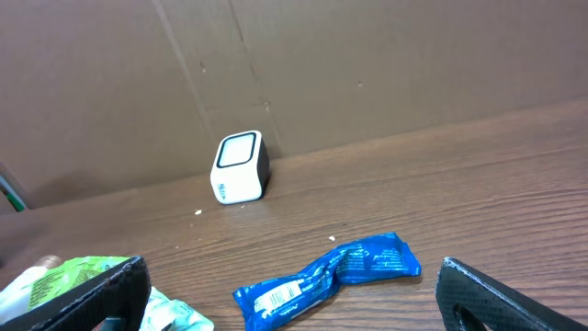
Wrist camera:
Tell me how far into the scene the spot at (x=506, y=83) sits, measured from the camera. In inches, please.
Maybe 21.0 inches.

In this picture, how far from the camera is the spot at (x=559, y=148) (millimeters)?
Somewhere near 413 millimeters.

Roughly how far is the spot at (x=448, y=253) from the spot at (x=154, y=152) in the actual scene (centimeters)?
65.3 centimeters or so.

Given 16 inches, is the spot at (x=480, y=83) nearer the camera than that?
no

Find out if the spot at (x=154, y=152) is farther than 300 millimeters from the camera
yes

